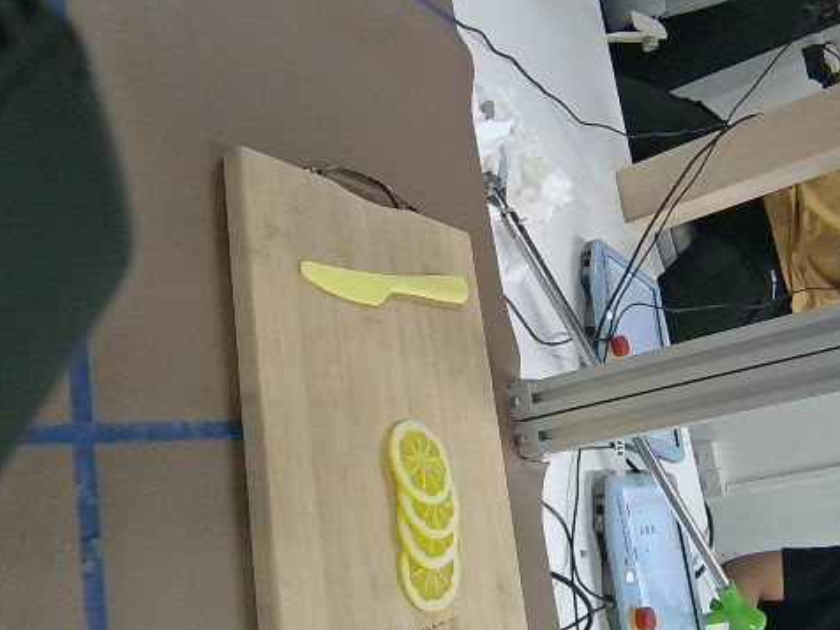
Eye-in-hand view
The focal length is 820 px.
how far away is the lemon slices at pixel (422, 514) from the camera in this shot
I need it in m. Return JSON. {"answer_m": 0.532}
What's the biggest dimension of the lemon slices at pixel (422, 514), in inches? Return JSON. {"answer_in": 4.9}
